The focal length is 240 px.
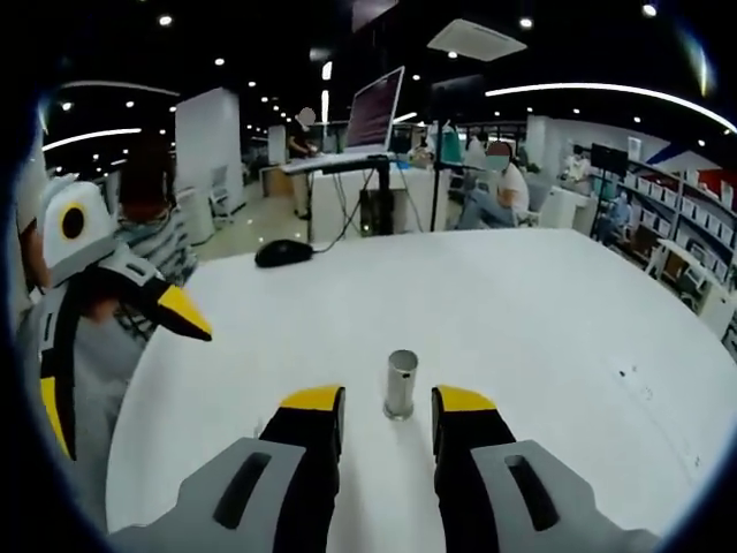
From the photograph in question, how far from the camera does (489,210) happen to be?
1.891 m

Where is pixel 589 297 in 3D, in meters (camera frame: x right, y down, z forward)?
(0.374, 0.030, 0.318)

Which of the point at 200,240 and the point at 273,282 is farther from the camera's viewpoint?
the point at 200,240

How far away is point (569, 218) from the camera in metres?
2.481

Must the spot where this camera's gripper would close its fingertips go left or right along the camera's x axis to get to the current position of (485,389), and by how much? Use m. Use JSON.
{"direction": "right", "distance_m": 0.093}

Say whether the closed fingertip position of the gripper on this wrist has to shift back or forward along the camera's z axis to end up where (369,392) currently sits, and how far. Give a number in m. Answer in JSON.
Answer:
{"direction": "forward", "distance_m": 0.072}

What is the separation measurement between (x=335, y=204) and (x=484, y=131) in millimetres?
4799

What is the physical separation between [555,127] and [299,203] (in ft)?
18.464

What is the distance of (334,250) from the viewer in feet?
1.514

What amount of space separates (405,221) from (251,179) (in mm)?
4096

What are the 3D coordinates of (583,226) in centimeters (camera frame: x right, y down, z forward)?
(294.5, -79.1, 256.9)

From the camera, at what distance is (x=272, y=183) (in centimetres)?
454.4

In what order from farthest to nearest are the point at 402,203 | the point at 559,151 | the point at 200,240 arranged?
the point at 559,151 > the point at 200,240 > the point at 402,203

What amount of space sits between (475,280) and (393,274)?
0.131 m

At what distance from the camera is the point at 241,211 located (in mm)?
3954

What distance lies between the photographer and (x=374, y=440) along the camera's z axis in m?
0.157

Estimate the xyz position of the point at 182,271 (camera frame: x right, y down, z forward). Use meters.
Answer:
(-0.668, -0.032, 0.626)

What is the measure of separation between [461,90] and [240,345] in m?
1.965

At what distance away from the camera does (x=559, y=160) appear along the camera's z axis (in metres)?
3.728

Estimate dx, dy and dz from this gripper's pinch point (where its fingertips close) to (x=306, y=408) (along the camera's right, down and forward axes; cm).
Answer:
(-3.4, -1.0, -4.0)

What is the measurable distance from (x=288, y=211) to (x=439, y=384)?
13.421ft

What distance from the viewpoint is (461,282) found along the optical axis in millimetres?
362

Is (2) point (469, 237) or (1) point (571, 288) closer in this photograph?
(1) point (571, 288)

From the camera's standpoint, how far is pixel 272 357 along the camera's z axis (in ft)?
0.744

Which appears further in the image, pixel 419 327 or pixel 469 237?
pixel 469 237

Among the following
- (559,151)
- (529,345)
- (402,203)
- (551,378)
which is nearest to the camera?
(551,378)

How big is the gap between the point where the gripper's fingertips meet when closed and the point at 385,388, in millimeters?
83
